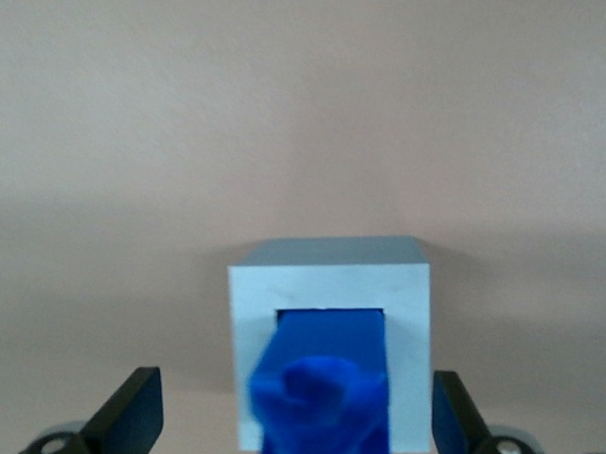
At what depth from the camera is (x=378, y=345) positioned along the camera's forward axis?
176 millimetres

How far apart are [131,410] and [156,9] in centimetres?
24.2

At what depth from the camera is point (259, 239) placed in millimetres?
291

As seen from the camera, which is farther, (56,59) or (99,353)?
(99,353)

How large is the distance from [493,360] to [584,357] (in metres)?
0.055

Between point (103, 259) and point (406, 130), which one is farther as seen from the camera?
point (103, 259)

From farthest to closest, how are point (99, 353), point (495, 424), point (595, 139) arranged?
point (99, 353)
point (495, 424)
point (595, 139)

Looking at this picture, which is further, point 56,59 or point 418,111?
point 56,59

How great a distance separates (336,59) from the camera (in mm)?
271

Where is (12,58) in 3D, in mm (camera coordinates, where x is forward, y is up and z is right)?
(297, 106, -181)

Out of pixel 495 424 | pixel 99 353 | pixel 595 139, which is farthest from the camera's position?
pixel 99 353

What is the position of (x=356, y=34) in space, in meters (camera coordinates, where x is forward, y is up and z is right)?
(0.267, 0.114, 0.031)

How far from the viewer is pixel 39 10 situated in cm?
29.1

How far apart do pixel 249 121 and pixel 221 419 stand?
0.193m

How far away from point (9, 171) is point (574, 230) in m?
0.354

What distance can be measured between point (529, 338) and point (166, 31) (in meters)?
0.290

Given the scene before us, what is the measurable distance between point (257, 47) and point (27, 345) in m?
0.247

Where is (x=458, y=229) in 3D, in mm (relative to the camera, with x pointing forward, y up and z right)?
(274, -1, 94)

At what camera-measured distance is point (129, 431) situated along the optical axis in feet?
0.405

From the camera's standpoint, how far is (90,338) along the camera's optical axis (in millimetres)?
315

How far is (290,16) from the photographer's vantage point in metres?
0.271

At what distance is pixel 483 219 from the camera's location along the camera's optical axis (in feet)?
0.890

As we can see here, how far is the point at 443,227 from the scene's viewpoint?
0.902ft
